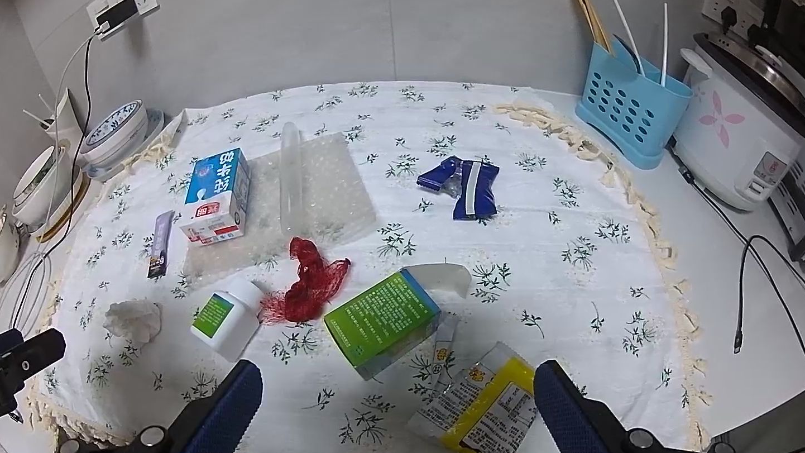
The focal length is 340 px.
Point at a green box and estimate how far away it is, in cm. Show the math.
Location: (381, 324)
Endpoints: (342, 351), (425, 291)
Size in the image = √((425 - 342)² + (351 - 291)²) = 102 px
Physical size ≈ 7.4 cm
Depth = focal length · physical size / size in the image = 340 · 7.4 / 102 = 24.7 cm
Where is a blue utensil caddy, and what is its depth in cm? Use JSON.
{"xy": [623, 104], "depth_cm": 36.4}
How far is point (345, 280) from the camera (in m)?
0.318
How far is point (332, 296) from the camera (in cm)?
30.9
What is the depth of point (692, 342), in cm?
25.5
